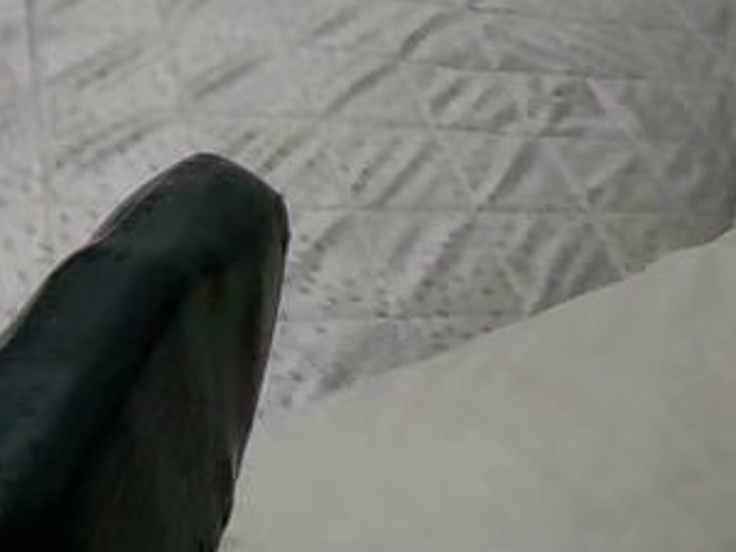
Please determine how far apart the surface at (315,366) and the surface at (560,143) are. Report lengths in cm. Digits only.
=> 32.1
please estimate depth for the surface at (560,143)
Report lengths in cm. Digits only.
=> 80.1
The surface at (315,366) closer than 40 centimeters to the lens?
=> No
